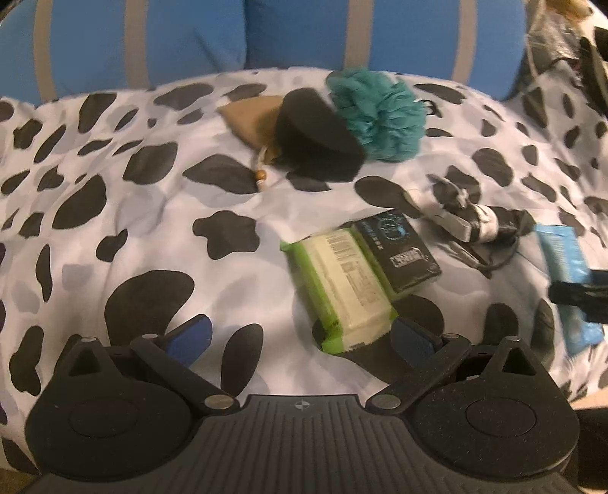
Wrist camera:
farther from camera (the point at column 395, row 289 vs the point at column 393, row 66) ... The point at column 393, row 66
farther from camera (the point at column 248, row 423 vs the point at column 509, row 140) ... The point at column 509, row 140
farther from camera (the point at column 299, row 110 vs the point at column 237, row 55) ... The point at column 237, row 55
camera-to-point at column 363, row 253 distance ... 0.225m
